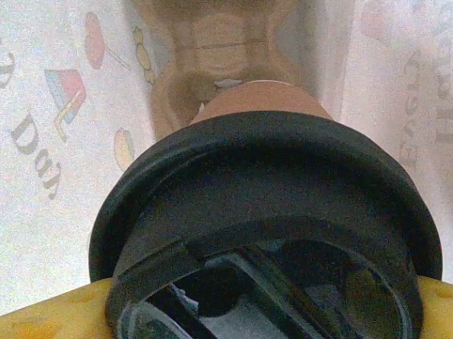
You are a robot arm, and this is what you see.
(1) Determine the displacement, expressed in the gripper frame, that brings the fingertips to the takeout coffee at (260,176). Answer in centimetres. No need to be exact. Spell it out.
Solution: left zero centimetres; up four centimetres; back one centimetre
